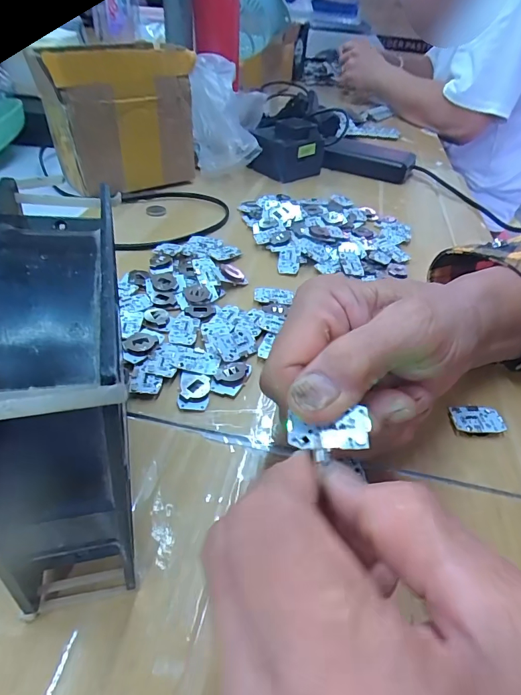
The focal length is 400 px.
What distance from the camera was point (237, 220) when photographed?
0.407 meters

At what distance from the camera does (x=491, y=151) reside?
0.795m

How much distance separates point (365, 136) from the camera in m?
0.698

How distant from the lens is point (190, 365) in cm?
24.8

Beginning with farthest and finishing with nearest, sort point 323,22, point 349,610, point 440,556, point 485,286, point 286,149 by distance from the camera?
point 323,22 > point 286,149 > point 485,286 > point 440,556 > point 349,610

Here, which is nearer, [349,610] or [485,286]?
[349,610]

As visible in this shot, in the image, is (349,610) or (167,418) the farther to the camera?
(167,418)

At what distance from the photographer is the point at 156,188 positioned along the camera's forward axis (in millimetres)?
438

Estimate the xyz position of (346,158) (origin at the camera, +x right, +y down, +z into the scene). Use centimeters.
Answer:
(11.4, -25.0, 53.5)

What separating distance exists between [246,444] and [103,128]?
33.7 cm

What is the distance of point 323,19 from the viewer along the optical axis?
1267 millimetres

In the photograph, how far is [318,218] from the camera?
1.331 ft

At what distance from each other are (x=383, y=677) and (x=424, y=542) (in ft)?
0.143

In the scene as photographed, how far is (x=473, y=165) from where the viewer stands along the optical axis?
81.8 centimetres

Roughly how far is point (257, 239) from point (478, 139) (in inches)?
25.87

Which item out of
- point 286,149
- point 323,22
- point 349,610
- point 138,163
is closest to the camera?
point 349,610

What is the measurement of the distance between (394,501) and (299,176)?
47.9 cm

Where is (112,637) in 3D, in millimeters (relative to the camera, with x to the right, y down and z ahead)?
(-55, 108, 151)

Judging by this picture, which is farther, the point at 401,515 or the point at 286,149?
the point at 286,149

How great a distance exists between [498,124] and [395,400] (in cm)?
82.7

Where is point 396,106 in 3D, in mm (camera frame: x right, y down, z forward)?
(278, -493, 828)

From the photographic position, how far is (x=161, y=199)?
424 millimetres

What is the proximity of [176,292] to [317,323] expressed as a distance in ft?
0.520
